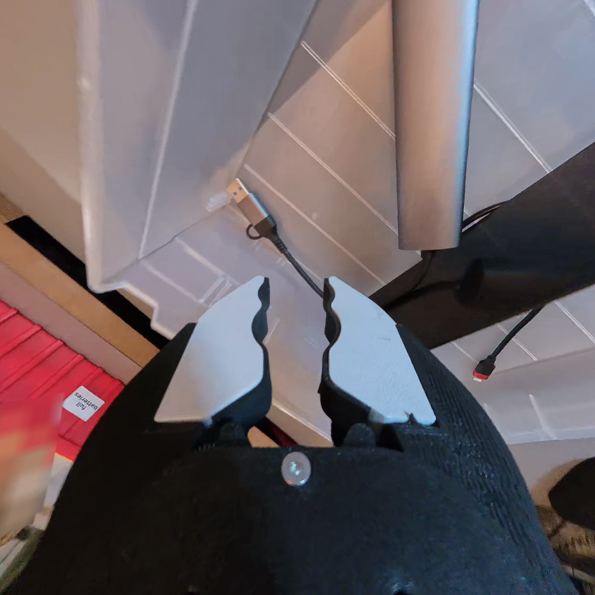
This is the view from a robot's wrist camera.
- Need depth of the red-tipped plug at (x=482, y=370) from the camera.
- 0.205 m
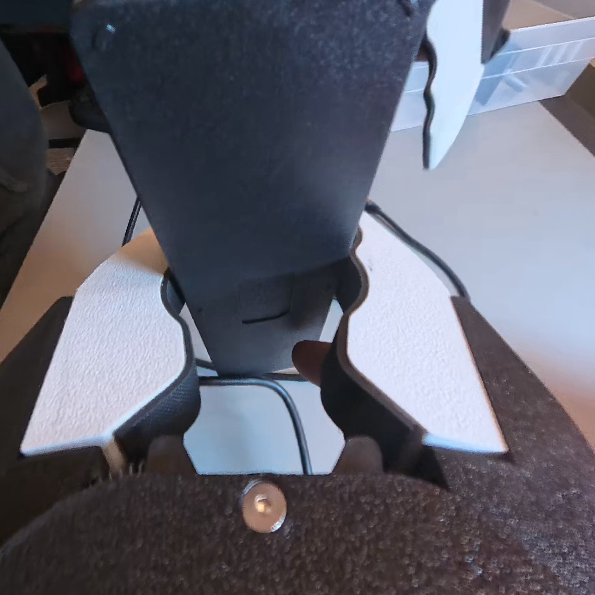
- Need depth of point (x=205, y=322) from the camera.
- 0.111 m
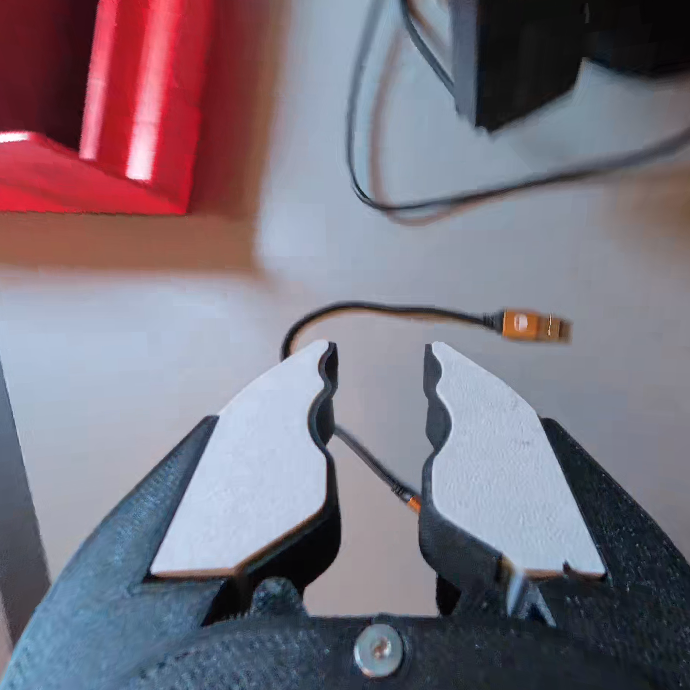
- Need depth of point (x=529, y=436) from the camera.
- 0.084 m
